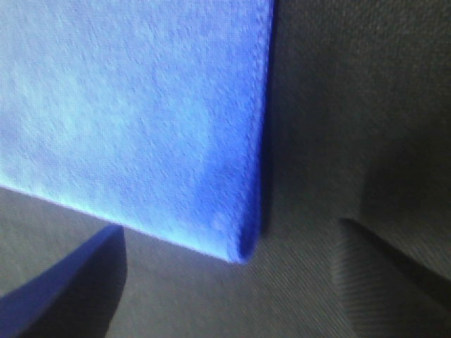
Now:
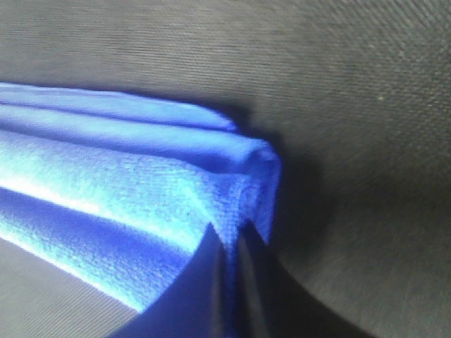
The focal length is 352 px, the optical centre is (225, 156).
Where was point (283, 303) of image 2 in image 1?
on the gripper
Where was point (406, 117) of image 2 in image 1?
out of view
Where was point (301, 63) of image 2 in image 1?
out of view
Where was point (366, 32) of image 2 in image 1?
out of view
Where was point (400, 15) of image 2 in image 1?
out of view
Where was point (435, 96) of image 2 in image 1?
out of view
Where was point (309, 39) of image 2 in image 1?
out of view
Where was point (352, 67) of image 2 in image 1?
out of view
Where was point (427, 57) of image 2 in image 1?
out of view
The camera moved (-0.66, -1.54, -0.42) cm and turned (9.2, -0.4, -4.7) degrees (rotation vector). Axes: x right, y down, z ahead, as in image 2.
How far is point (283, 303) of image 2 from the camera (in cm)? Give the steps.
Match in image 1: it moves with the camera, so can't triangulate
Estimated depth ~ 7.1 cm
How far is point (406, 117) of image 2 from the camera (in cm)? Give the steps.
Match in image 1: out of view, so can't triangulate
Estimated depth ~ 11.9 cm
